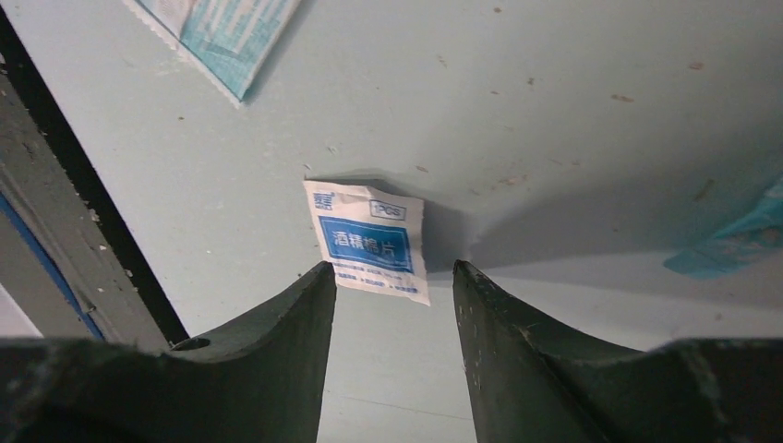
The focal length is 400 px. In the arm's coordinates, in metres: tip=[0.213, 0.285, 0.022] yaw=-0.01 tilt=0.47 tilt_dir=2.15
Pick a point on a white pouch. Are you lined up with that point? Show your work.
White pouch: pixel (366, 219)
Going straight down, the gripper lands at: (400, 255)
Offset right in the image ~ -0.013 m
Offset up in the image ~ 0.015 m
Image right, in the arm's axes = (cos(yaw), sin(yaw)) = (cos(-0.01), sin(-0.01)) = (1.000, -0.010)
Image up, in the arm's axes = (-sin(yaw), cos(yaw)) = (0.010, 1.000)
Move = offset right * image right + offset up * image up = -0.013 * (1.000, -0.010) + 0.015 * (0.010, 1.000) = (-0.013, 0.015) m
Goal = tip + move = (0.213, 0.285) + (-0.013, 0.015) = (0.200, 0.300) m
Distance to move = sqrt((-0.013)**2 + 0.015**2) = 0.01985 m
Lined up (within 0.02 m)? 0.01985 < 0.02, so yes
